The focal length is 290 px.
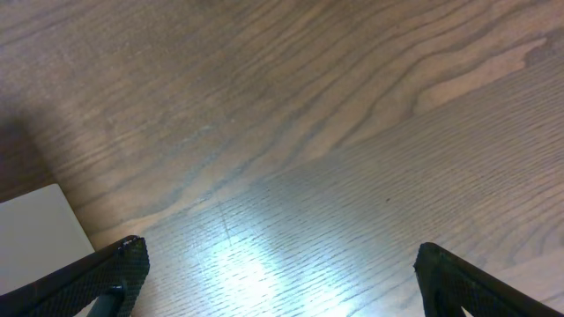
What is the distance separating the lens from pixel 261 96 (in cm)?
24.6

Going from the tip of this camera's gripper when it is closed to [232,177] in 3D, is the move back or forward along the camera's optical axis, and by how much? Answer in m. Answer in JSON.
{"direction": "forward", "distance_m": 0.164}

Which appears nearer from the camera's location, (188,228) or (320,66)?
(320,66)

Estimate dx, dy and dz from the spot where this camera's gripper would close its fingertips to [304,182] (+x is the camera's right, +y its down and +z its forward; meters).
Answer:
(0.023, -0.012, 0.166)

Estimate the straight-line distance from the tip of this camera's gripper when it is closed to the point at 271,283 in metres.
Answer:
0.20

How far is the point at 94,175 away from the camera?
0.843 feet

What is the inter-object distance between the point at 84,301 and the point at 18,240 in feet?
0.66

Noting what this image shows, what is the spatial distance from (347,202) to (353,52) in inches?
5.24

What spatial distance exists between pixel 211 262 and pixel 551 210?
12.87 inches

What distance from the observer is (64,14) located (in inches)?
9.15

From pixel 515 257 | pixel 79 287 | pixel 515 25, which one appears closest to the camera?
pixel 79 287

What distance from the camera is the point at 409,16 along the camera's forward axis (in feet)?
0.78

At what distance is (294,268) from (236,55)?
0.666 ft

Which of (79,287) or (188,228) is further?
(188,228)

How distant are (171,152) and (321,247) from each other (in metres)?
0.16

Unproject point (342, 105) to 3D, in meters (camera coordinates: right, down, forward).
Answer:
(0.055, -0.045, 0.249)

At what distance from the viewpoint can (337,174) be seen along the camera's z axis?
260mm

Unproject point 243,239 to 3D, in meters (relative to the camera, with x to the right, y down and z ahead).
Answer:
(-0.034, 0.077, 0.270)

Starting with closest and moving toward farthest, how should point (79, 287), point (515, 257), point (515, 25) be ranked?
point (79, 287)
point (515, 25)
point (515, 257)

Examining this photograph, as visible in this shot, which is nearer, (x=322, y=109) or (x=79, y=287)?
(x=79, y=287)

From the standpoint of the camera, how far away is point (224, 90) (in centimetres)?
24.5

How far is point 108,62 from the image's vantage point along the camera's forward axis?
24.0 cm

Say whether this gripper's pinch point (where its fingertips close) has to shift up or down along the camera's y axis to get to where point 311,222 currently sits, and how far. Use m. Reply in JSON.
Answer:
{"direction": "down", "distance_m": 0.026}

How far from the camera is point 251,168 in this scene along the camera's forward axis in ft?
0.85

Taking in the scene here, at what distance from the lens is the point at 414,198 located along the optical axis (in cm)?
26.5

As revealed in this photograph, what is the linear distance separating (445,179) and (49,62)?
14.23 inches

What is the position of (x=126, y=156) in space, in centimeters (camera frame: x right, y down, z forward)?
(-13.7, -0.1, 25.4)
